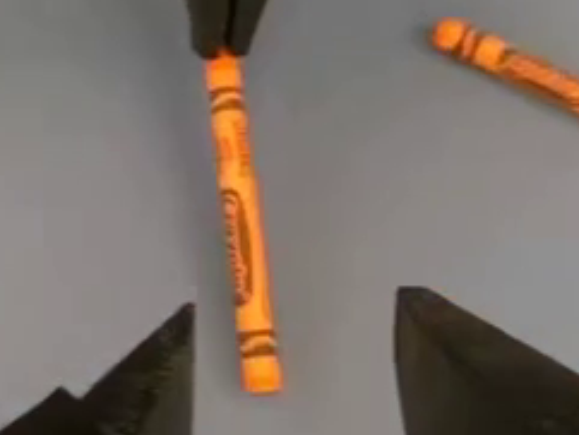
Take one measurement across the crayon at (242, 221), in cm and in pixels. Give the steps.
Physical size ~ 8.4 cm
Edge pixels: (222, 54), (263, 393)
Apparent size = sqrt((263 - 222)**2 + (393 - 54)**2) = 341 px
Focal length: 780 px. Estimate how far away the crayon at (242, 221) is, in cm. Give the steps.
Depth = focal length * physical size / apparent size = 780 * 8.4 / 341 = 19.2 cm
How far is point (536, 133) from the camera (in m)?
0.222
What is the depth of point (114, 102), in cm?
21.4
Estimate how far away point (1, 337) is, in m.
0.189
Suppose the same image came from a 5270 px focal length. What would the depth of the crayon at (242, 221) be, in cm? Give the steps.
Depth = focal length * physical size / apparent size = 5270 * 8.4 / 341 = 129.8 cm
